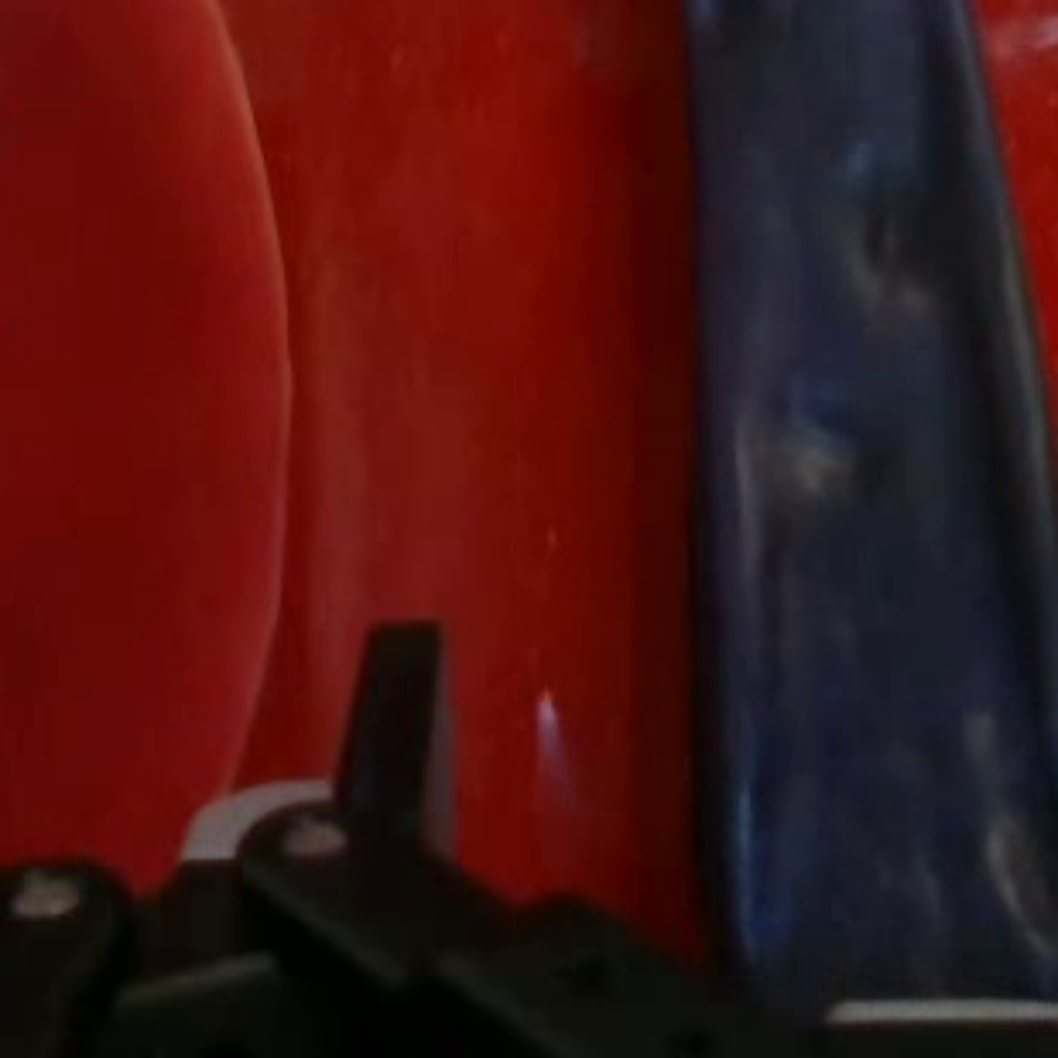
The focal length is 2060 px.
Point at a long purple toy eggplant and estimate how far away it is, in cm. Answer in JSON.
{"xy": [902, 816], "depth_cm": 18.7}
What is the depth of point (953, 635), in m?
0.192
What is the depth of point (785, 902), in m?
0.187
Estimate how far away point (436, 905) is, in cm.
11.9
